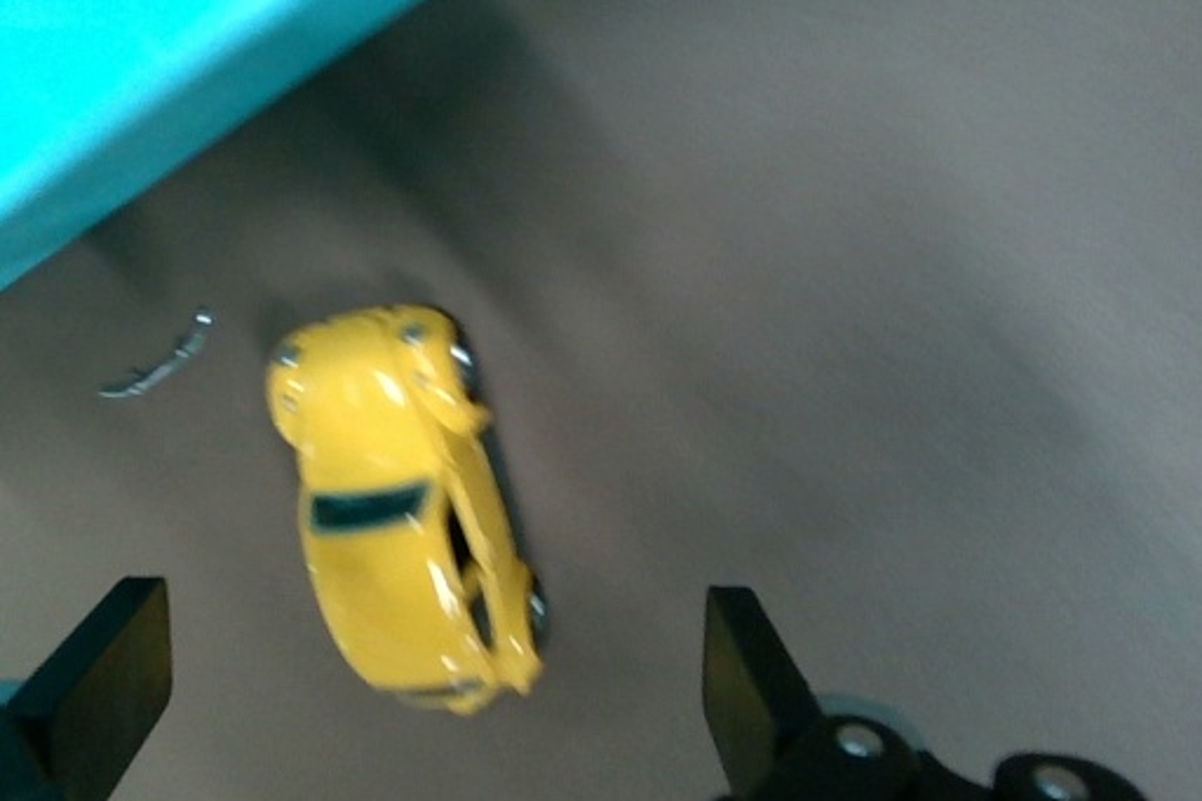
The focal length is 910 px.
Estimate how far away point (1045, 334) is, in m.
0.20
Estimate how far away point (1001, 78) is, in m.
0.18
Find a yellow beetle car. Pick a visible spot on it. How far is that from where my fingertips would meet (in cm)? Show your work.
Where the fingertips would meet: pixel (438, 636), depth ≈ 16.4 cm
Yellow beetle car: pixel (433, 604), depth ≈ 20.9 cm
Forward = object depth − fingertip depth = 20.9 − 16.4 = 4.5 cm
Right of the fingertips ≈ -0.4 cm
Down from the fingertips ≈ 1.0 cm
Distance = √(forward² + right² + down²) = √(4.5² + (-0.4)² + 1.0²) = 4.6 cm
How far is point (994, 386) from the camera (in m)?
0.20
